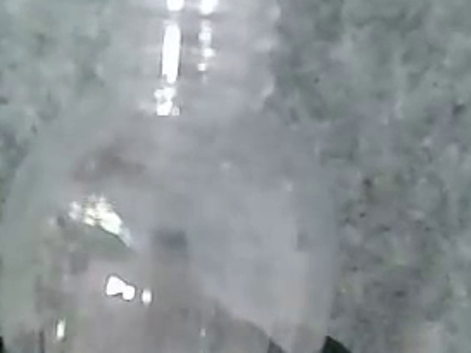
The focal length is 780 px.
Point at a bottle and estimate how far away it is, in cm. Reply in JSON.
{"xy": [168, 226], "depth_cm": 11.2}
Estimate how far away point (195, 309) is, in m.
0.117
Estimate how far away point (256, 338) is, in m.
0.121
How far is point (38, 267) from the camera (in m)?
0.116
